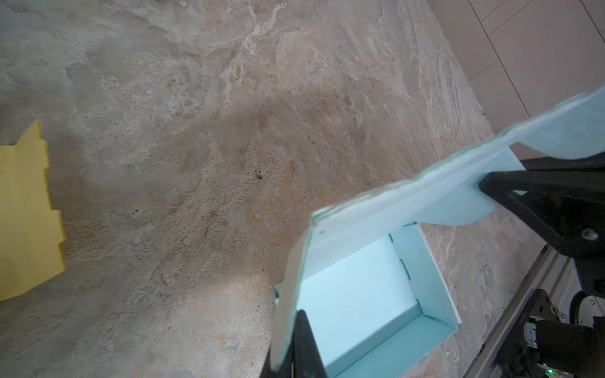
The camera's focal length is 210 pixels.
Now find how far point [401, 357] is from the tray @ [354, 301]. Just about 6.0 centimetres.
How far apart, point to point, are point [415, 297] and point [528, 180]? Best guess: 15.7 centimetres.
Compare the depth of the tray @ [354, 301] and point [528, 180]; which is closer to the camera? I'd say point [528, 180].
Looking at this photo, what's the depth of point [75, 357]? About 14.6 centimetres.
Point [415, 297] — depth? That's 23.7 centimetres.
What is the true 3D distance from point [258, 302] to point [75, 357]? It's about 13.1 centimetres.
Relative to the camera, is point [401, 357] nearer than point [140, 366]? no
